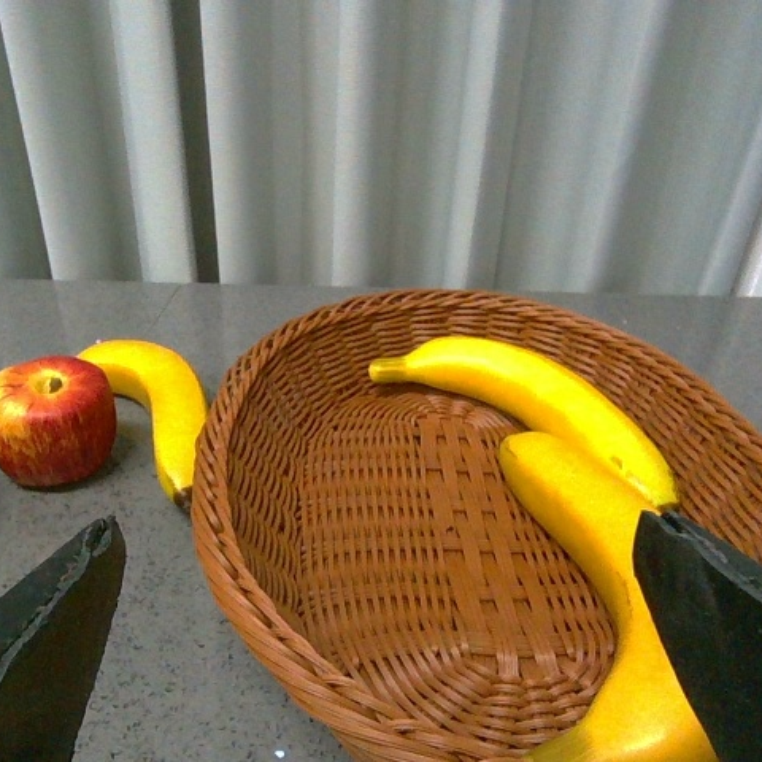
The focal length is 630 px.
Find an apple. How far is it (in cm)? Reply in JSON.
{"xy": [48, 405], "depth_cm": 33.8}
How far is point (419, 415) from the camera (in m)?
0.401
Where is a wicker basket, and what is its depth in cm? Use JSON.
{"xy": [373, 559], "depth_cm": 29.6}
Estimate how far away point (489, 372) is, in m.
0.389
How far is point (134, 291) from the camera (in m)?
0.621
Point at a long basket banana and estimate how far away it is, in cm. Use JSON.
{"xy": [553, 400], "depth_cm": 35.4}
